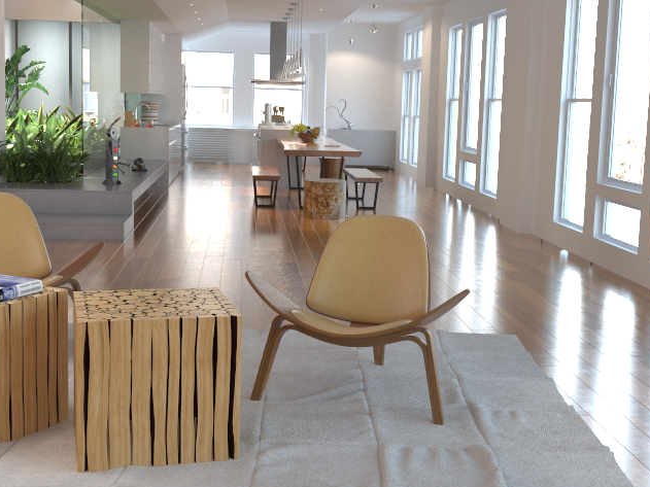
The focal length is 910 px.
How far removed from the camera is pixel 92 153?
10.3 m

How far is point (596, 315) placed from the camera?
5.63 m

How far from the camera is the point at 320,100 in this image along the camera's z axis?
58.2ft

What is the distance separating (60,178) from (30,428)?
19.5 ft

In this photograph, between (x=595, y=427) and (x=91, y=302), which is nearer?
(x=91, y=302)

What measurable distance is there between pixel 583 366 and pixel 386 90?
43.8 feet

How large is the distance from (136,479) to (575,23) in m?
6.55

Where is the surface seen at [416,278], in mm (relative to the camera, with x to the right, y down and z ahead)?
(405, 154, 4047)

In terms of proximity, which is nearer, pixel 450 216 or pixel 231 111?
pixel 450 216

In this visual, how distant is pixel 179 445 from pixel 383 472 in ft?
2.31

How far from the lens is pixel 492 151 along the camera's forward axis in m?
10.8

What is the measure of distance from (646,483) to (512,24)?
7033 mm

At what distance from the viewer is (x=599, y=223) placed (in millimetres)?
7524

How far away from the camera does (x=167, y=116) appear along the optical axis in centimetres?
1508

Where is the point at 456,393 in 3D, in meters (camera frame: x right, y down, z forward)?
(0.57, 0.65, 3.96)

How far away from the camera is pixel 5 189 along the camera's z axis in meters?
8.36

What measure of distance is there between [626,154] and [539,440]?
414 cm

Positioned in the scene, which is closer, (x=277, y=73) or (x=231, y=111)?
(x=277, y=73)

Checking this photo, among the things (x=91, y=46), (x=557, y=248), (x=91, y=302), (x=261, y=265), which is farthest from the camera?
(x=91, y=46)

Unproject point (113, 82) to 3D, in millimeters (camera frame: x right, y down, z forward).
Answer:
(-2782, -2118, 11952)

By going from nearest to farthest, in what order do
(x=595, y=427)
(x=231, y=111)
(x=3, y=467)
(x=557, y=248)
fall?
1. (x=3, y=467)
2. (x=595, y=427)
3. (x=557, y=248)
4. (x=231, y=111)

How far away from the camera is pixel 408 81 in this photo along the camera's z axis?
54.0ft

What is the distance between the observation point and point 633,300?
6.12m
